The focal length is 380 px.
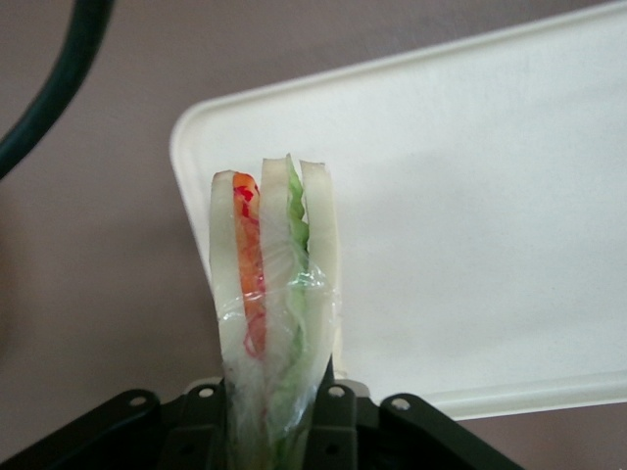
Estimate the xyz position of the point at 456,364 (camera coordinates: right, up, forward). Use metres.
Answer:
(0.107, -0.096, 0.290)

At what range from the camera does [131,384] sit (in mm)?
326

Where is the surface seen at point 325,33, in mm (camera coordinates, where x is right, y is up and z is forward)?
(6, 129, 236)

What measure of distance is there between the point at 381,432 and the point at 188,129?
0.23m

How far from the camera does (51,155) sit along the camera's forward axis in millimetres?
274

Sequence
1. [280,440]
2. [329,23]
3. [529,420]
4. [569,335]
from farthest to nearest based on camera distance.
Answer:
[529,420]
[569,335]
[329,23]
[280,440]

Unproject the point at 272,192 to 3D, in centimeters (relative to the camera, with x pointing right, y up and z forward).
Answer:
(-1.6, 1.7, 13.8)

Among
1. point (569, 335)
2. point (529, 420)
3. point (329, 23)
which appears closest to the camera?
point (329, 23)

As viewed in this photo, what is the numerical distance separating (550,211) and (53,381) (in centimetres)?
42.1

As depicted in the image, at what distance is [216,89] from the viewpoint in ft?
0.82

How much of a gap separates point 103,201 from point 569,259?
1.103 ft

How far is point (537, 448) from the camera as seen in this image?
0.31 metres

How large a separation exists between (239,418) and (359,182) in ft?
0.59

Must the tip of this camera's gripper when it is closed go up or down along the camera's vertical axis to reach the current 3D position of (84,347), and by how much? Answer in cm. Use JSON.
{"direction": "down", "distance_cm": 3.8}

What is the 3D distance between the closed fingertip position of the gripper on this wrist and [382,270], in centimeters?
12.9

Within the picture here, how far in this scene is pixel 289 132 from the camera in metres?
0.25

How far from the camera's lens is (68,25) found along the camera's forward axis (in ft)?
0.81

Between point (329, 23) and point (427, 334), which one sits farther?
point (427, 334)

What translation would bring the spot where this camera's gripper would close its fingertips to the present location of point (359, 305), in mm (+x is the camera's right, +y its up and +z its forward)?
(44, 4, 119)

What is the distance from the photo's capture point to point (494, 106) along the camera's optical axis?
238 millimetres

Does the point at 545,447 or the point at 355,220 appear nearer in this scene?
the point at 355,220

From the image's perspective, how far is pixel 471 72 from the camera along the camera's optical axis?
0.768 ft

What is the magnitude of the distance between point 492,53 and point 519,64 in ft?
0.06

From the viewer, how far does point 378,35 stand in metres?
0.23

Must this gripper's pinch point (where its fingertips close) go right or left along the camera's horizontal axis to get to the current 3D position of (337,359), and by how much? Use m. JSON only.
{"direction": "right", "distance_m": 0.028}

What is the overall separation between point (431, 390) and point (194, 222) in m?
0.22

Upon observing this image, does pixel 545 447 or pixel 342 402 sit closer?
pixel 342 402
